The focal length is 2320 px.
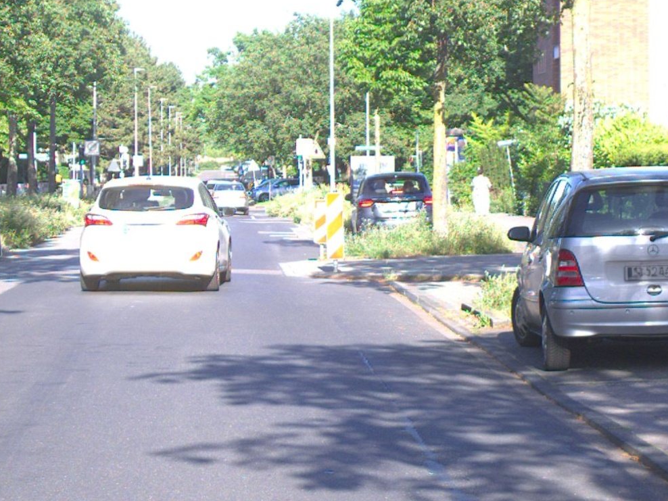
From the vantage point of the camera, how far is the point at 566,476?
40.1 ft

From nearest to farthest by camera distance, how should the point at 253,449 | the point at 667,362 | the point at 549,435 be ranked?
the point at 253,449 → the point at 549,435 → the point at 667,362

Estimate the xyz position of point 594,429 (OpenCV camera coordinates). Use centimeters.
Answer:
(163, 112, 1462)

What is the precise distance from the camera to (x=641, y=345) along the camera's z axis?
807 inches

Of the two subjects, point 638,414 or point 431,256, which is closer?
point 638,414

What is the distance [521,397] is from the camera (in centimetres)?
1674

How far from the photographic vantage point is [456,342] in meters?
21.4

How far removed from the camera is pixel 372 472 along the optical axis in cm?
1218

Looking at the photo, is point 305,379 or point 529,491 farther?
point 305,379

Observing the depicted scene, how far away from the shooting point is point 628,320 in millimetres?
17947

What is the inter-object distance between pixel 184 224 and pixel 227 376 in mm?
11300

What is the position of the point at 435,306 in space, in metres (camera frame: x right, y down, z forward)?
(1.19, 0.66, 27.56)

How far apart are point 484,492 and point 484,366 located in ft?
24.1

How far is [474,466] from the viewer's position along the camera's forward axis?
12685 mm

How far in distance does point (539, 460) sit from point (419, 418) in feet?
6.97

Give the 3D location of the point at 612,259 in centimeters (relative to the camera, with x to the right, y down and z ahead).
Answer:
(214, 7, 1794)

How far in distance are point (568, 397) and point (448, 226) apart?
26.1 m

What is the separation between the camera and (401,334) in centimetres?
2211

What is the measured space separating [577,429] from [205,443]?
255 cm

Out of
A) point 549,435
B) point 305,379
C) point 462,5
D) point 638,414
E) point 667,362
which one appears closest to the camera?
point 549,435

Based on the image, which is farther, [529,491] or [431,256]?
[431,256]

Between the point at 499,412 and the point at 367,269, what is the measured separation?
1990 centimetres

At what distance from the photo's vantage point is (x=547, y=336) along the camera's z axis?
2082 centimetres
